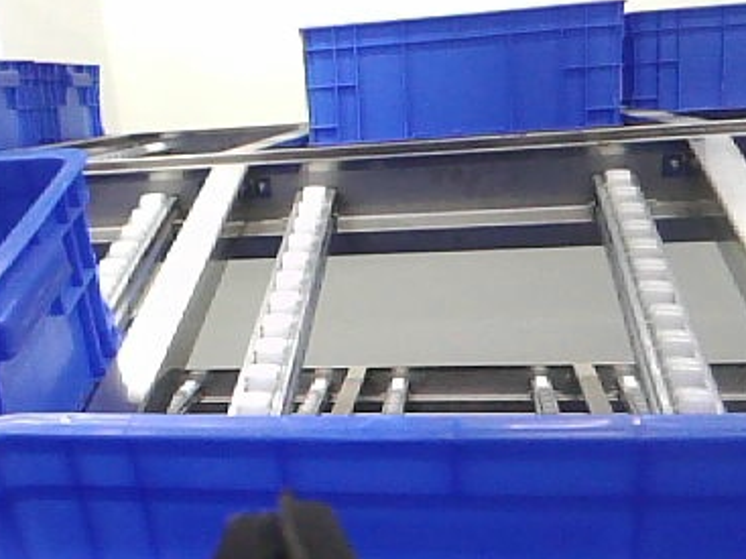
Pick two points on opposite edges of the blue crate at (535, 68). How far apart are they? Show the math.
Actual size: about 43.1 cm
Edge pixels: (307, 85), (621, 62)
Size in the image = sqrt((621 - 307)^2 + (85 - 62)^2) = 315 px
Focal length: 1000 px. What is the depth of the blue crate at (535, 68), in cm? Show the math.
Distance from the camera = focal length * actual size / size in the image = 1000 * 43.1 / 315 = 136.8 cm
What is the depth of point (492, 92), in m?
1.407
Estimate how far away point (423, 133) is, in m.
1.432
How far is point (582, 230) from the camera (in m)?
1.042
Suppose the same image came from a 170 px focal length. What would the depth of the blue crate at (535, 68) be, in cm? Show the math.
Distance from the camera = focal length * actual size / size in the image = 170 * 43.1 / 315 = 23.3 cm
